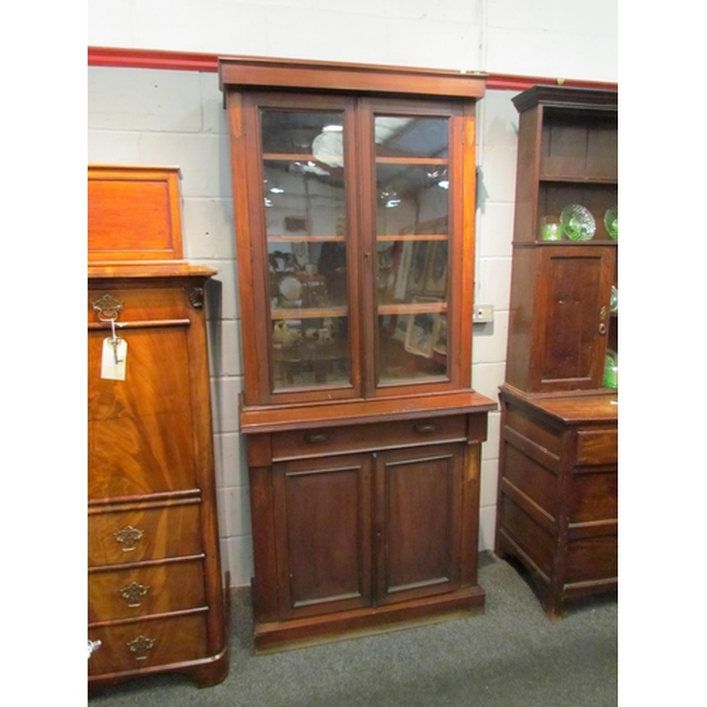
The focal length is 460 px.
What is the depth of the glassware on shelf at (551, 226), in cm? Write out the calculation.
Edges: (551, 215), (551, 241)
Physical size ≈ 10.9 cm
Apparent size = 241 - 215 = 26 px
Distance = focal length × physical size / apparent size = 460 × 10.9 / 26 = 192.8 cm
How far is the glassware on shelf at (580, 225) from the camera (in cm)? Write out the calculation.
Edges: (577, 204), (577, 241)
Physical size ≈ 16.1 cm
Apparent size = 241 - 204 = 37 px
Distance = focal length × physical size / apparent size = 460 × 16.1 / 37 = 200.2 cm
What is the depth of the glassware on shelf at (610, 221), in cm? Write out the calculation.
Edges: (613, 207), (614, 240)
Physical size ≈ 14.7 cm
Apparent size = √((614 - 613)² + (240 - 207)²) = 33 px
Distance = focal length × physical size / apparent size = 460 × 14.7 / 33 = 204.9 cm
